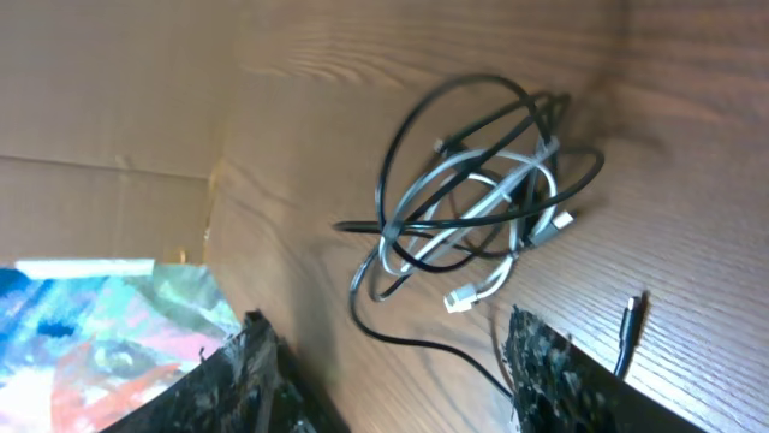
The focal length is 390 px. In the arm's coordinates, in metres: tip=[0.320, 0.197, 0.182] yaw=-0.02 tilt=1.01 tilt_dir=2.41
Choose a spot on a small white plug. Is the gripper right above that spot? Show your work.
Small white plug: pixel (460, 300)
Where the gripper would land: (651, 312)
Gap right in the picture ≈ -0.138 m
Gap up in the picture ≈ 0.000 m
Picture right, in the arm's axes = (cos(yaw), sin(yaw)) = (cos(-0.02), sin(-0.02)) = (1.000, -0.020)
Picture up, in the arm's axes = (-sin(yaw), cos(yaw)) = (0.020, 1.000)
Move = gap right × picture right + gap up × picture up = -0.138 × (1.000, -0.020) + 0.000 × (0.020, 1.000) = (-0.138, 0.003) m
Target = tip + move = (0.320, 0.197) + (-0.138, 0.003) = (0.182, 0.200) m
Length of the move = √((-0.138)² + 0.003²) = 0.138 m
Lined up (within 0.02 m)? 0.138 ≥ 0.02, so no
